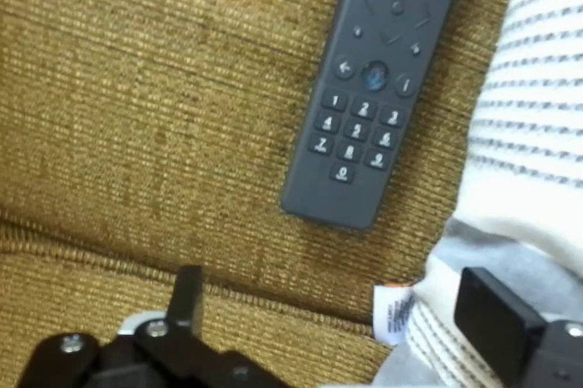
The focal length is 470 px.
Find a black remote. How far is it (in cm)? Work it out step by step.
Pixel: (380, 44)
Edges: (313, 86), (408, 120)
Size in the image = sqrt((408 - 313)**2 + (120 - 86)**2) = 101 px
True size ~ 4.3 cm
Depth = focal length * true size / size in the image = 470 * 4.3 / 101 = 20.0 cm
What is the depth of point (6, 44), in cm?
21.8
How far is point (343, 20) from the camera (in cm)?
19.3
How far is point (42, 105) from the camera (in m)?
0.226
